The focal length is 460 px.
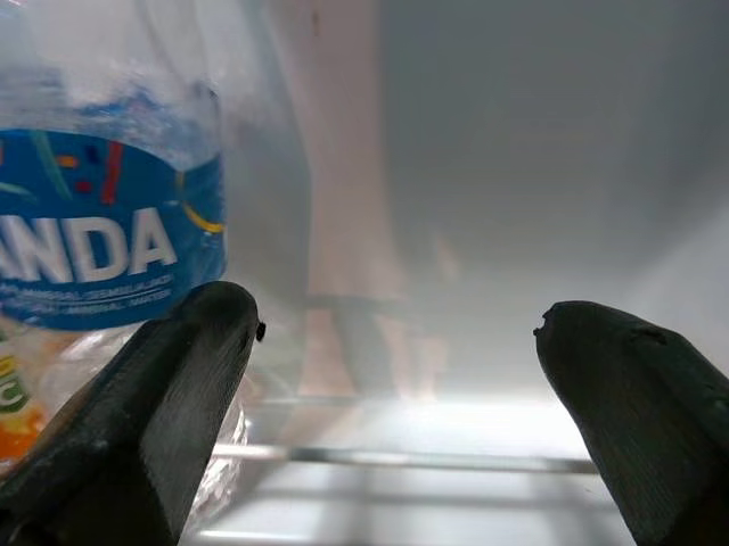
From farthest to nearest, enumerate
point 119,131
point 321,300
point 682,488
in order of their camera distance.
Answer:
point 321,300 > point 119,131 > point 682,488

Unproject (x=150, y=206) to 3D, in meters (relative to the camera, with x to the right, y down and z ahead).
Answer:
(-0.045, -0.013, 0.097)

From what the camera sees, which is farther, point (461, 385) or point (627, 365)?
point (461, 385)

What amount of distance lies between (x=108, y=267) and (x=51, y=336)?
0.02m

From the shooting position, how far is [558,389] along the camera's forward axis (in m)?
0.10

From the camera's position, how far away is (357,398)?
0.21 metres

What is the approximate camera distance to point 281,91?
0.13 m

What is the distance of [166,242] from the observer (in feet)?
0.34

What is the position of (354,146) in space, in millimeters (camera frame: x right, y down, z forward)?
(-3, -38, 143)

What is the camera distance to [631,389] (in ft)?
0.23

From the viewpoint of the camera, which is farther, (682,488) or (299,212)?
(299,212)

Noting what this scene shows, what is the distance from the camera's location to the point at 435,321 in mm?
182

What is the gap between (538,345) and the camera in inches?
4.16

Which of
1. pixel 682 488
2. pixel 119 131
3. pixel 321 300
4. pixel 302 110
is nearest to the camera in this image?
pixel 682 488

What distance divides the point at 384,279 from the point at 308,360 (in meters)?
0.05

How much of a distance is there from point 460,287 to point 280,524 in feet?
0.36

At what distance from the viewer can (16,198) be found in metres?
0.09

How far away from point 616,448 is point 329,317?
123 millimetres

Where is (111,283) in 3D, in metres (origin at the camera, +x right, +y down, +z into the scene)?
(-0.054, 0.003, 0.099)

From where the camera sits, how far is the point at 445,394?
20.0 centimetres

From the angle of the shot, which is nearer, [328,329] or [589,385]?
[589,385]

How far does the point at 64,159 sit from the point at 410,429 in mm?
163
